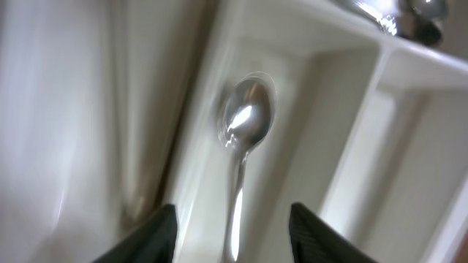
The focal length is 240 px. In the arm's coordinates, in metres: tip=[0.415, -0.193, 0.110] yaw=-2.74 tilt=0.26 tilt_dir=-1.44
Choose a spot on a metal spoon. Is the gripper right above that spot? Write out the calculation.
Metal spoon: at (246, 121)
Where the gripper would land: (224, 145)
Offset right in the image ~ 0.018 m
Offset up in the image ~ 0.020 m
Image right, in the arm's axes = (cos(yaw), sin(yaw)) = (cos(-2.74), sin(-2.74)) = (-0.920, -0.391)
Image up, in the arm's axes = (-sin(yaw), cos(yaw)) = (0.391, -0.920)
Move = offset right * image right + offset up * image up = 0.018 * (-0.920, -0.391) + 0.020 * (0.391, -0.920) = (-0.009, -0.025) m
Goal = tip + move = (0.415, -0.193) + (-0.009, -0.025) = (0.406, -0.218) m
Distance to move = sqrt((-0.009)**2 + (-0.025)**2) = 0.027 m
Lined up (within 0.02 m)? 0.027 >= 0.02, so no
